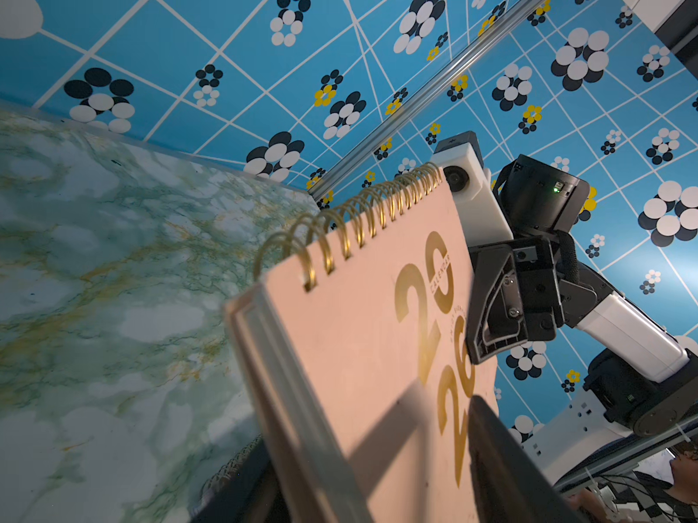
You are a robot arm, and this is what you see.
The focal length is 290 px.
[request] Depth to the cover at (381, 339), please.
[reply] roughly 83 mm
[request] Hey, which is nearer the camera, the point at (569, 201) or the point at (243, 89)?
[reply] the point at (569, 201)
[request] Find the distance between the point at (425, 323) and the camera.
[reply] roughly 113 mm
